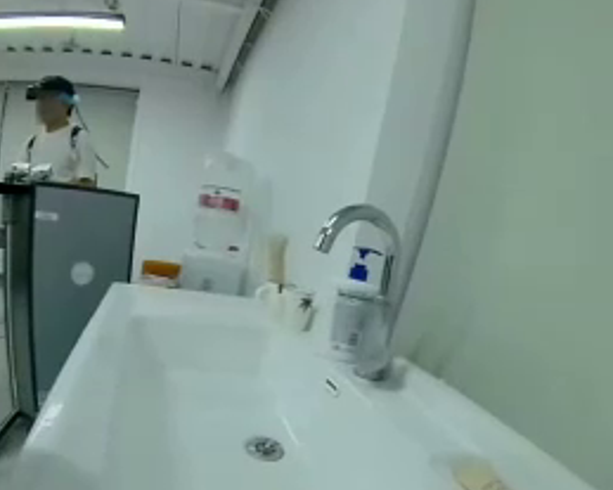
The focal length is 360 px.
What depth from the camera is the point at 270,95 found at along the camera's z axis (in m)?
1.961

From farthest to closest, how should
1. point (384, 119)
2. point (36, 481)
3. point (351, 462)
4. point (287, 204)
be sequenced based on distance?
point (287, 204) → point (384, 119) → point (351, 462) → point (36, 481)

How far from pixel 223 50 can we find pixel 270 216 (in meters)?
2.962

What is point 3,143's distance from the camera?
344.1 centimetres

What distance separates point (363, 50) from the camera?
98.1 cm

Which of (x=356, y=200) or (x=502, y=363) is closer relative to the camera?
(x=502, y=363)

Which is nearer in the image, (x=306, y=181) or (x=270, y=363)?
(x=270, y=363)

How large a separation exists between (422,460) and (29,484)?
380 millimetres

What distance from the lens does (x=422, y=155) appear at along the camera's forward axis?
0.850 m

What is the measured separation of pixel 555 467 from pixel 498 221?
1.483ft

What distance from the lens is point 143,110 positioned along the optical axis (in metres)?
3.833

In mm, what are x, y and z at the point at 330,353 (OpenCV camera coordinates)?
(43, 184, 600)

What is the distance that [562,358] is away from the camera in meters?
0.458

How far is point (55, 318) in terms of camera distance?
3.365 ft

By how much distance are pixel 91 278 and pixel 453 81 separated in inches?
47.11

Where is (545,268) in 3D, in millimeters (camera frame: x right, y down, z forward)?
(378, 15, 533)

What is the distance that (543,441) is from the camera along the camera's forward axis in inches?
16.83

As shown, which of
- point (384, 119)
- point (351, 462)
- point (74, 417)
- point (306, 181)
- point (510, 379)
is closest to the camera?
point (74, 417)

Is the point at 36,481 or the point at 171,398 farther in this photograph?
the point at 171,398

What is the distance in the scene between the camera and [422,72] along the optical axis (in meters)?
0.837

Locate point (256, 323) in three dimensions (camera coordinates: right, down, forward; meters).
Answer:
(-0.111, 0.172, 0.790)

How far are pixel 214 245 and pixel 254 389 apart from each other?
1.084 metres

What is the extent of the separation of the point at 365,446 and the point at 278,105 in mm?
1662
